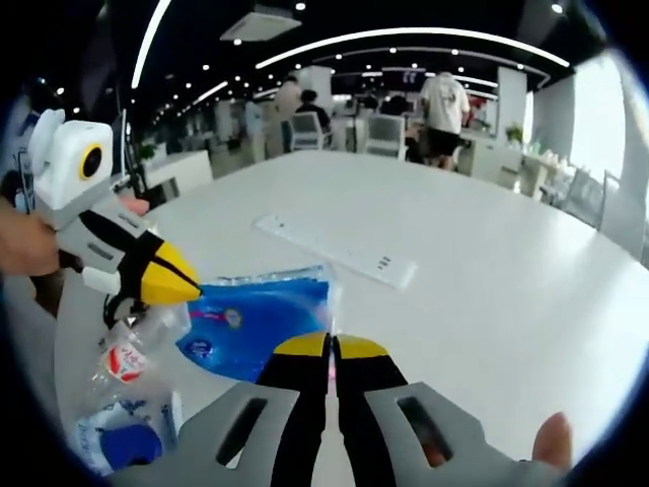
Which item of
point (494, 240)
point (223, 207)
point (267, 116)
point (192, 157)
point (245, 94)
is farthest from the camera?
point (245, 94)

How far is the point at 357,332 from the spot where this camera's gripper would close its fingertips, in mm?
84

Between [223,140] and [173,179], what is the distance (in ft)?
11.52

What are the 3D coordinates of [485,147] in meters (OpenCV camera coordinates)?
(1.883, -1.107, 1.918)

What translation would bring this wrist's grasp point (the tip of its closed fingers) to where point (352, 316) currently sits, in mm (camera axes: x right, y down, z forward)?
(14, 27, 92)

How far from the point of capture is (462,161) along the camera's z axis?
221.5cm

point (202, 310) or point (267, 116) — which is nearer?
point (202, 310)

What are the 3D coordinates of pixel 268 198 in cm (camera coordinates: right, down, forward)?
(-14.9, -10.1, 50.7)

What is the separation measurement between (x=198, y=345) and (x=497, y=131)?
5.61 meters

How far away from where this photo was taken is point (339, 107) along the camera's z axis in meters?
3.08

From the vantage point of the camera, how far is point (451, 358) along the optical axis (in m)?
0.16

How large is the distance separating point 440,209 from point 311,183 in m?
0.34

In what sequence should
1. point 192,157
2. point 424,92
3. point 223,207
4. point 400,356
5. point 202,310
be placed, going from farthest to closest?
1. point 424,92
2. point 192,157
3. point 223,207
4. point 400,356
5. point 202,310

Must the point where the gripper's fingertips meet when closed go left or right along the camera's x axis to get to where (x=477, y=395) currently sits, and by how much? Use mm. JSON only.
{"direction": "right", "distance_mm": 123}

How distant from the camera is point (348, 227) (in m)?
0.37

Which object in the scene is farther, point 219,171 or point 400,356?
point 219,171

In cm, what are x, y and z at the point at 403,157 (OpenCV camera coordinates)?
(79.0, -87.1, 208.9)

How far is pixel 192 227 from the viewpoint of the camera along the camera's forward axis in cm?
41.1

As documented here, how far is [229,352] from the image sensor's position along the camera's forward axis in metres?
0.14

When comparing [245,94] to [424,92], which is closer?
[424,92]

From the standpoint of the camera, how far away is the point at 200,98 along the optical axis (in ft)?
12.09

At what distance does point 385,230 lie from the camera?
1.164 feet

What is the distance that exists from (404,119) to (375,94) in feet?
4.00

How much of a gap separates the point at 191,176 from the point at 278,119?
224.2cm

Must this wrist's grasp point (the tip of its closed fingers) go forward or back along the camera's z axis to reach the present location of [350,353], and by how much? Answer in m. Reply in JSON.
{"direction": "back", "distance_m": 0.046}

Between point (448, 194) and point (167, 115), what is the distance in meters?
5.64

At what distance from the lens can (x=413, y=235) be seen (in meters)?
0.34
